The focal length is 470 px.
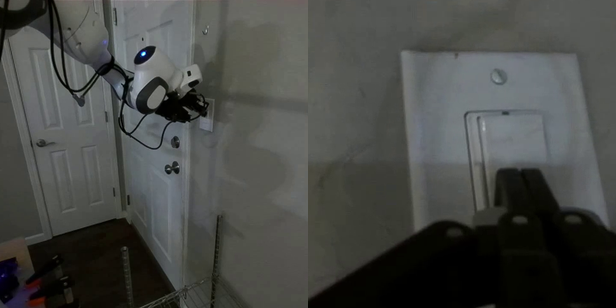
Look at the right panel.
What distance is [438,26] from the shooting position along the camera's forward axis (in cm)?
20.0

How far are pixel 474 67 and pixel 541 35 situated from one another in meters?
0.04

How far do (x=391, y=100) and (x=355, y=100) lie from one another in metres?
0.01

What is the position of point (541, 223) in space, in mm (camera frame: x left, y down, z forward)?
(-22, 19, 129)

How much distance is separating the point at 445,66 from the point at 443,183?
5.0 cm

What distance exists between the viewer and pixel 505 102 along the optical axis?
19.5cm

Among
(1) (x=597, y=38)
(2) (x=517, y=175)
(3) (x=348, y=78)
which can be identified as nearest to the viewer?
(2) (x=517, y=175)

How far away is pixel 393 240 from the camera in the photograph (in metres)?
0.17

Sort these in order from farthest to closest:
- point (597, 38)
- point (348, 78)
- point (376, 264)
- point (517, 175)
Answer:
point (597, 38), point (348, 78), point (517, 175), point (376, 264)

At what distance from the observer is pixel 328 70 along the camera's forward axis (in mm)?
182

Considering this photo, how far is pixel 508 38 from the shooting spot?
20.7cm

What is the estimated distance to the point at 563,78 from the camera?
8.10 inches

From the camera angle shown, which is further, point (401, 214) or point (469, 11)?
point (469, 11)

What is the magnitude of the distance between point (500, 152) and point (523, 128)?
15mm

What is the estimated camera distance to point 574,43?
21.4 centimetres

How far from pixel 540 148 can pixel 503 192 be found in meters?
0.04

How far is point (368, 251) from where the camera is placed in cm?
16.6

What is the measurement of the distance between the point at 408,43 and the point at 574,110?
76mm

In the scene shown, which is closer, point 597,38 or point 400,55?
point 400,55

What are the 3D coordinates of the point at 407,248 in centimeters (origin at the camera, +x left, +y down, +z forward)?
(1.3, 2.3, 11.3)

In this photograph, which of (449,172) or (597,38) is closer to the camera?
(449,172)

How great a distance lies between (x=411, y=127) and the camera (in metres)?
0.18

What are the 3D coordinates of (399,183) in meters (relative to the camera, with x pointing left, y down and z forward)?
(0.024, 0.011, 0.176)
